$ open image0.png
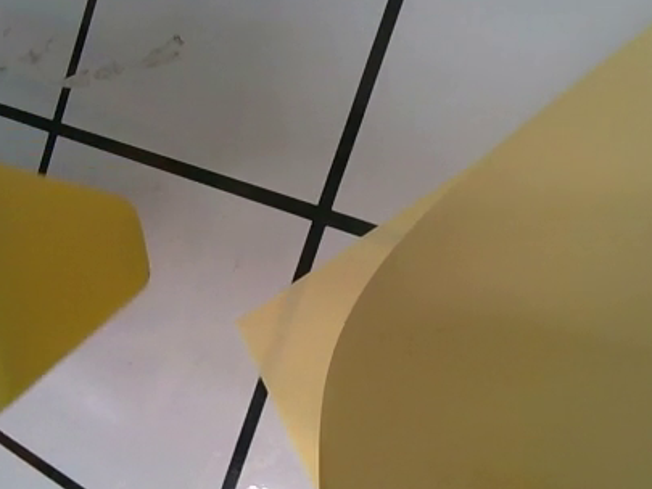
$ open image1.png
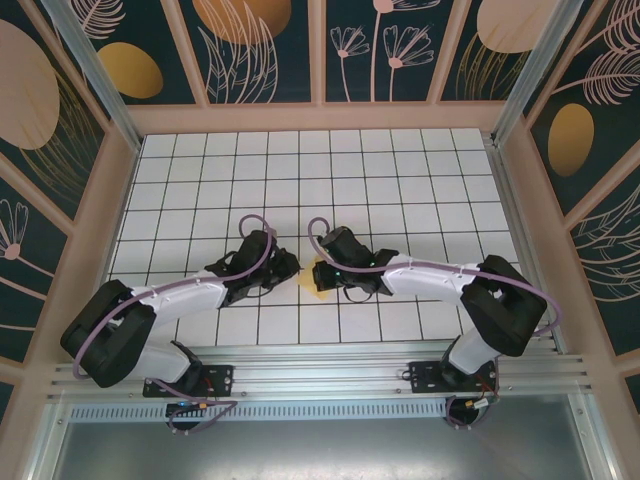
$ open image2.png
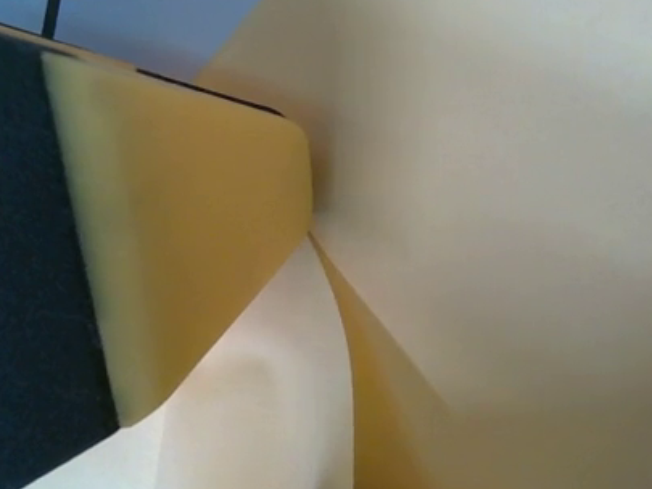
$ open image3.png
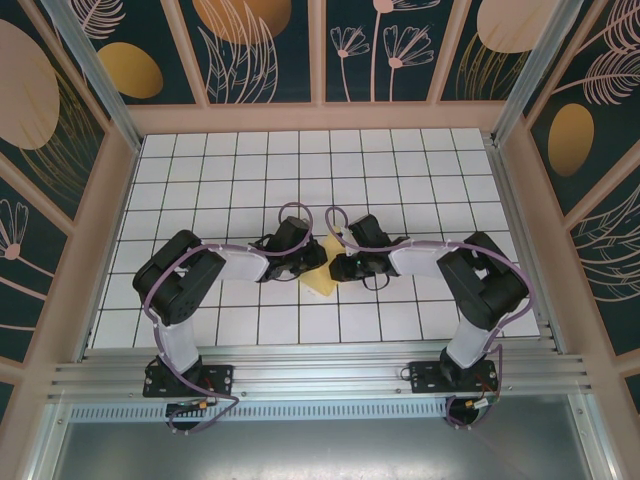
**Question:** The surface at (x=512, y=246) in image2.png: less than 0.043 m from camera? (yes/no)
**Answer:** no

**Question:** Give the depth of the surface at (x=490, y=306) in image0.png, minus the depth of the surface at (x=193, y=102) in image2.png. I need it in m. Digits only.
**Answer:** 0.073

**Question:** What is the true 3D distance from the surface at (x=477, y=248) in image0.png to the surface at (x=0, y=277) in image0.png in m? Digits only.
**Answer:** 0.097

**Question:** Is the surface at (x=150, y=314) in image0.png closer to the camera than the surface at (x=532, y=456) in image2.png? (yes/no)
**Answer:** no

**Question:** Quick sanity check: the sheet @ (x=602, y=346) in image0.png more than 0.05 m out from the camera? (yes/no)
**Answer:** yes

